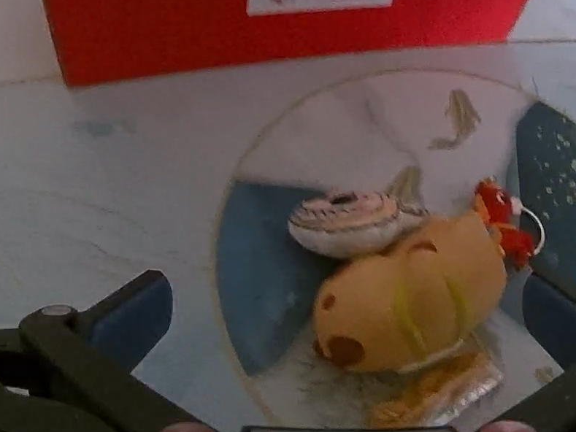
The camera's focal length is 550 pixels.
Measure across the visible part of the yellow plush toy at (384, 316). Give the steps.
True size: about 7.7 cm
Opposite edges: (319, 352), (503, 252)
Apparent size = sqrt((503 - 319)^2 + (352 - 252)^2) = 209 px
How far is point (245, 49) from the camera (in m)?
0.291
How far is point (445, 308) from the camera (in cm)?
18.1
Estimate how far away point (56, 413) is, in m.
0.060
